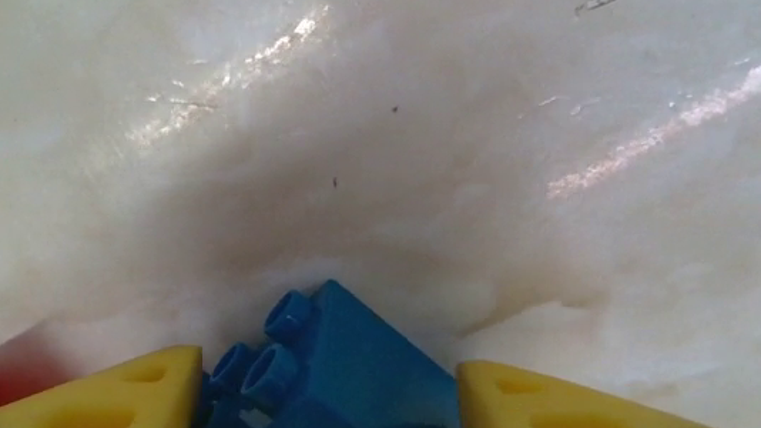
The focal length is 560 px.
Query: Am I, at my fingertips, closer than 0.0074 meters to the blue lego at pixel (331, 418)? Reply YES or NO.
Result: NO
